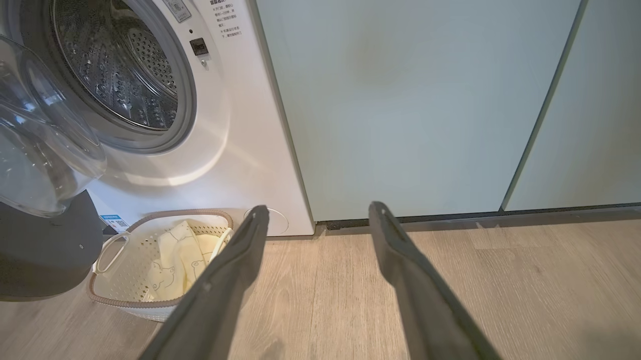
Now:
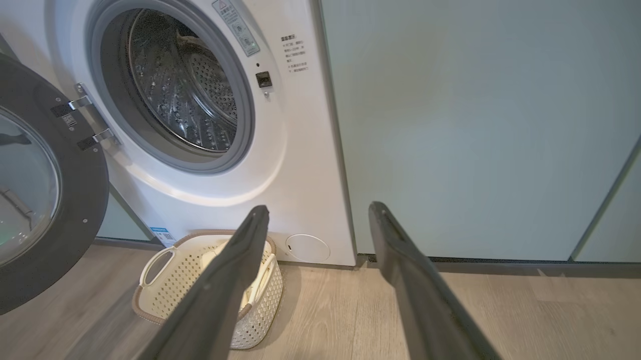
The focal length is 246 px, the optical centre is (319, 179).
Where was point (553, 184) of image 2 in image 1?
[478, 139]
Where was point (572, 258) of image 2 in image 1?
[502, 208]
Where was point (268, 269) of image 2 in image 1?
[225, 241]
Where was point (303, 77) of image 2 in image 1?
[237, 43]
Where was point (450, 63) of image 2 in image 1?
[376, 26]
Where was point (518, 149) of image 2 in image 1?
[444, 108]
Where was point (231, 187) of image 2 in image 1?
[180, 165]
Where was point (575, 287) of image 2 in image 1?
[508, 235]
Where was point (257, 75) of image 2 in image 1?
[191, 42]
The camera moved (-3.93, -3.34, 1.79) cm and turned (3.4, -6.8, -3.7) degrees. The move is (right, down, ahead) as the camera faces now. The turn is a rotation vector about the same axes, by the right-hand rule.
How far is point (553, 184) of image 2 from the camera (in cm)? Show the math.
Match in image 1: (478, 139)
Lens distortion: too large to triangulate
Estimated depth ~ 37.4 cm
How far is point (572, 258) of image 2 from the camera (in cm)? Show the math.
Match in image 1: (502, 208)
Lens distortion: too large to triangulate
Estimated depth ~ 45.6 cm
